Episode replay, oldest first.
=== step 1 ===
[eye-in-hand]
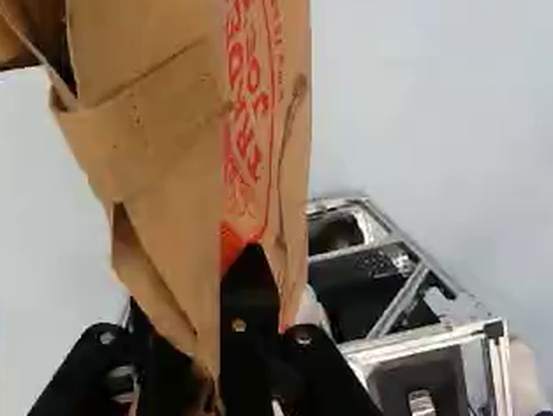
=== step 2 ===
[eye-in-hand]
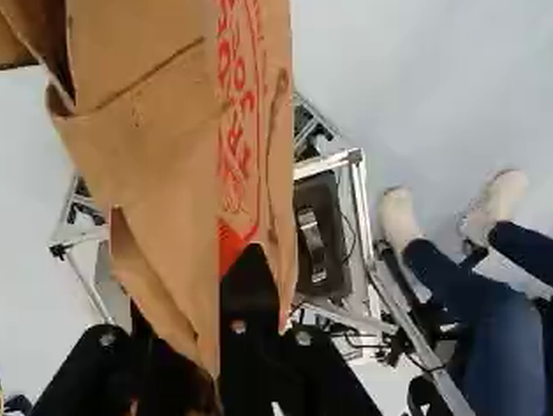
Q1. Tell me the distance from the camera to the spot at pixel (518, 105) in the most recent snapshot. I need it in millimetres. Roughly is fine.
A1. Roughly 1443 mm.

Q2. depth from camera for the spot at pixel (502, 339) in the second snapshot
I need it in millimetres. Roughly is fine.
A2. 1121 mm.

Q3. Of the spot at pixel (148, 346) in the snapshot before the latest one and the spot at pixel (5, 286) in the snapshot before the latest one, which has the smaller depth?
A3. The nearer one is the spot at pixel (148, 346) in the snapshot before the latest one.

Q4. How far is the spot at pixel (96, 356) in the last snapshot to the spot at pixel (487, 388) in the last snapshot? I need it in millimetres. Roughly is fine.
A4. Best guess: 1205 mm.

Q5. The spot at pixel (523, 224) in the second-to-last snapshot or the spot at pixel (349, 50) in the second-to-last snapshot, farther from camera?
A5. The spot at pixel (523, 224) in the second-to-last snapshot is deeper.

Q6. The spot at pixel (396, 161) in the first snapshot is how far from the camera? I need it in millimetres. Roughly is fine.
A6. Approximately 1081 mm.

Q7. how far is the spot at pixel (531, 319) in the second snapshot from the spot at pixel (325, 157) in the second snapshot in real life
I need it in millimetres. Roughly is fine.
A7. Somewhere around 712 mm.

